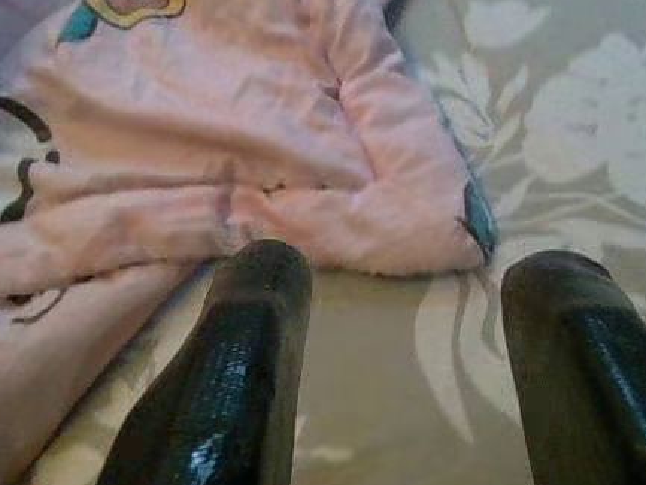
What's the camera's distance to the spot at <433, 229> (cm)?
The spot at <433, 229> sits about 27.4 cm away.

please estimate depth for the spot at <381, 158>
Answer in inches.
Its depth is about 12.1 in.

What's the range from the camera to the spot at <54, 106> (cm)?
38.9 cm.

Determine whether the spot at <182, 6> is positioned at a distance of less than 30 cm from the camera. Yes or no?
No

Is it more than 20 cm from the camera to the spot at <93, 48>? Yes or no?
Yes

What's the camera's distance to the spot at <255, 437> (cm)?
That's 6.0 cm.

